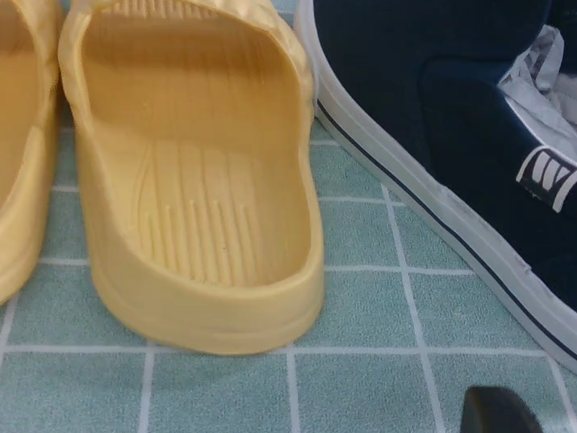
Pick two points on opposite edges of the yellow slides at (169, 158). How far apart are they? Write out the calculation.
True span ≈ 8.8 cm
Endpoints: (77, 165), (308, 149)
Apparent span = √((308 − 77)² + (165 − 149)²) = 232 px
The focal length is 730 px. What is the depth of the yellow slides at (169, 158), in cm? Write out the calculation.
Depth = focal length × true span / apparent span = 730 × 8.8 / 232 = 27.7 cm
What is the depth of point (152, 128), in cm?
30.3
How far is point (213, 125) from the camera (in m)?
0.310
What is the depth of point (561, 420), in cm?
24.2
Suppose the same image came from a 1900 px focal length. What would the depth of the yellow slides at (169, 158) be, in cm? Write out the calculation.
Depth = focal length × true span / apparent span = 1900 × 8.8 / 232 = 72.1 cm
